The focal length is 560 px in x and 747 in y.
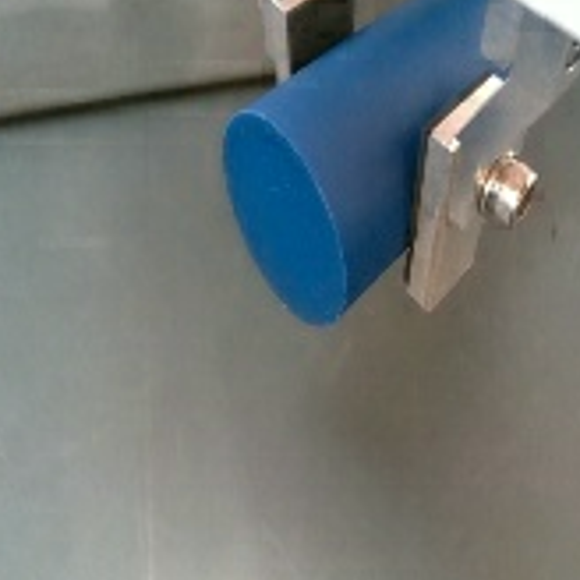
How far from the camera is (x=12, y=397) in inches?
8.30

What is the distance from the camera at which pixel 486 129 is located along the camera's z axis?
0.109 metres

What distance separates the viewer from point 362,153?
11.9cm

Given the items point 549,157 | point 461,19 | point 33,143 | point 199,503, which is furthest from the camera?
point 33,143

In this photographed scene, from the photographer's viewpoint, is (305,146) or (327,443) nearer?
(305,146)

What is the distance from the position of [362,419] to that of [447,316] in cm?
5.0

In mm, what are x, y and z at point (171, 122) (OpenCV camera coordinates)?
(-59, -63, 287)

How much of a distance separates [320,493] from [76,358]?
102 mm

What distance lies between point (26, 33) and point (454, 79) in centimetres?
22.9

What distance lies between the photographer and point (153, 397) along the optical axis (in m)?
0.207

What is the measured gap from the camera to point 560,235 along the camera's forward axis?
23.7 centimetres

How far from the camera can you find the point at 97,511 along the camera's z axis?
0.186 meters

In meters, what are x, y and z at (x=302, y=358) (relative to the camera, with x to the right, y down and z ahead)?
(0.005, 0.020, 0.212)

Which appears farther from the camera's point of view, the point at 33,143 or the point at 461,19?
the point at 33,143

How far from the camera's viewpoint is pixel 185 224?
0.251 meters

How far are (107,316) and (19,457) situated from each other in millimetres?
51

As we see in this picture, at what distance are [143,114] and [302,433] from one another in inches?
6.37

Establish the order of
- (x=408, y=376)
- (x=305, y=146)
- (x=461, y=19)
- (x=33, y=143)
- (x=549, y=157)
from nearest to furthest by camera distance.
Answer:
(x=305, y=146) < (x=461, y=19) < (x=408, y=376) < (x=549, y=157) < (x=33, y=143)

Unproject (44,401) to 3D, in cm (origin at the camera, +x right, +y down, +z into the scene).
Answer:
(-9.0, 3.1, 20.9)

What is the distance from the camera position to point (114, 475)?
193 mm

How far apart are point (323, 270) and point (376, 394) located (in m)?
0.089

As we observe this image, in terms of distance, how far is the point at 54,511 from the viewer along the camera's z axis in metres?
0.187

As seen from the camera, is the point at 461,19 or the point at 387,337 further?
the point at 387,337
